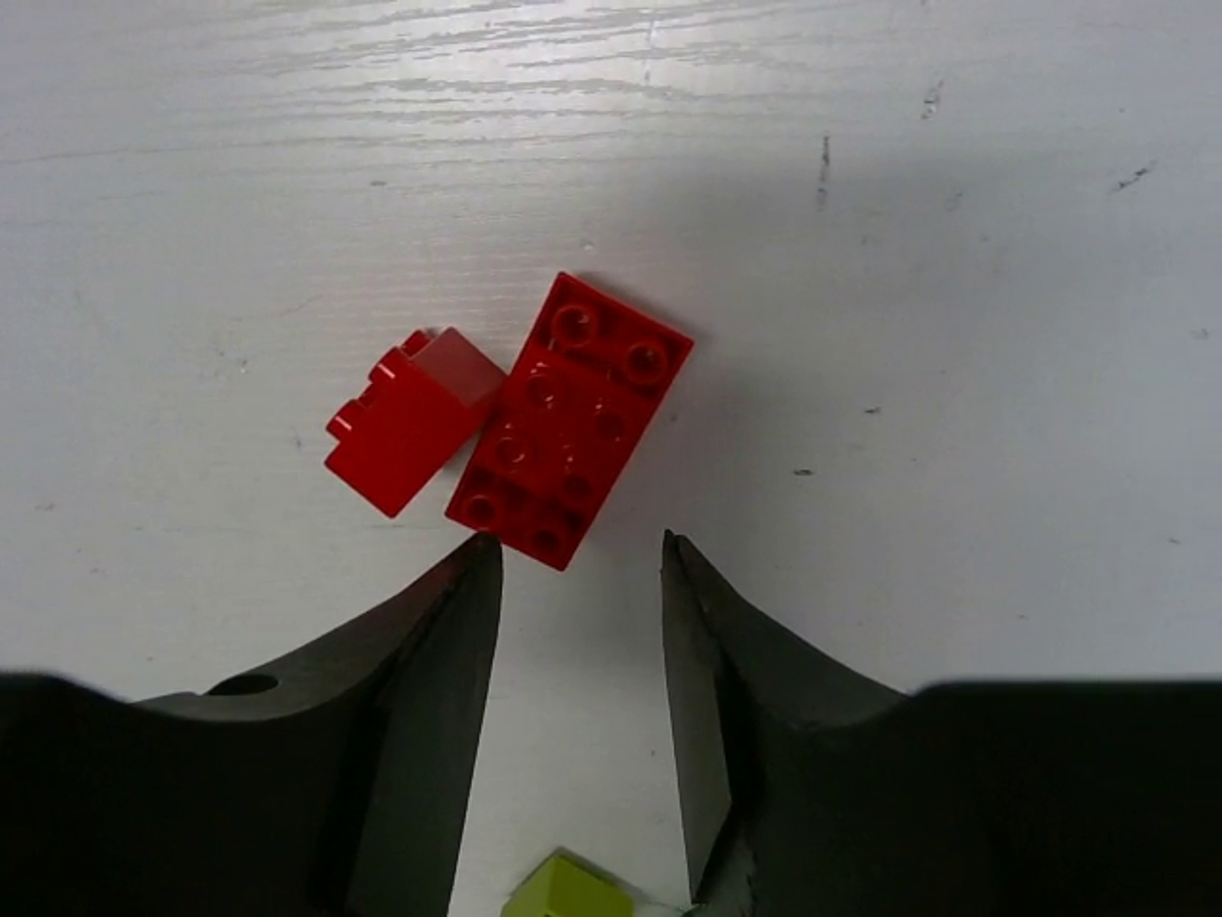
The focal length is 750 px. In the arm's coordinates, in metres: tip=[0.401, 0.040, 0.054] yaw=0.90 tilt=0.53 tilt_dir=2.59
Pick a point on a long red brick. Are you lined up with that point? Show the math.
Long red brick: pixel (571, 423)
Spot straight below the gripper: (590, 508)
Gap right in the picture: about -0.004 m
Gap up in the picture: about 0.020 m
Picture right, in the arm's axes = (cos(yaw), sin(yaw)) = (cos(0.90), sin(0.90)) = (0.622, 0.783)
Picture up, in the arm's axes = (-sin(yaw), cos(yaw)) = (-0.783, 0.622)
Move = gap right * picture right + gap up * picture up = -0.004 * (0.622, 0.783) + 0.020 * (-0.783, 0.622) = (-0.018, 0.009) m
Goal = tip + move = (0.401, 0.040) + (-0.018, 0.009) = (0.383, 0.049) m
Distance to move = sqrt((-0.018)^2 + 0.009^2) = 0.02012 m
Lined up (within 0.02 m)? 0.02012 >= 0.02, so no
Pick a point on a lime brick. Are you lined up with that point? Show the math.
Lime brick: pixel (564, 883)
Spot straight below the gripper: (590, 508)
Gap right in the picture: about -0.010 m
Gap up in the picture: about -0.132 m
Picture right, in the arm's axes = (cos(yaw), sin(yaw)) = (cos(0.90), sin(0.90)) = (0.622, 0.783)
Picture up, in the arm's axes = (-sin(yaw), cos(yaw)) = (-0.783, 0.622)
Move = gap right * picture right + gap up * picture up = -0.010 * (0.622, 0.783) + (-0.132) * (-0.783, 0.622) = (0.097, -0.090) m
Goal = tip + move = (0.401, 0.040) + (0.097, -0.090) = (0.498, -0.050) m
Distance to move = sqrt(0.097^2 + (-0.090)^2) = 0.132 m
Lined up (within 0.02 m)? 0.132 >= 0.02, so no
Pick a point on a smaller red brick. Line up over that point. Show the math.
Smaller red brick: pixel (403, 425)
Spot straight below the gripper: (590, 508)
Gap right in the picture: about -0.037 m
Gap up in the picture: about 0.023 m
Picture right, in the arm's axes = (cos(yaw), sin(yaw)) = (cos(0.90), sin(0.90)) = (0.622, 0.783)
Picture up, in the arm's axes = (-sin(yaw), cos(yaw)) = (-0.783, 0.622)
Move = gap right * picture right + gap up * picture up = -0.037 * (0.622, 0.783) + 0.023 * (-0.783, 0.622) = (-0.041, -0.015) m
Goal = tip + move = (0.401, 0.040) + (-0.041, -0.015) = (0.360, 0.025) m
Distance to move = sqrt((-0.041)^2 + (-0.015)^2) = 0.044 m
Lined up before moving (within 0.02 m)? 0.044 >= 0.02, so no
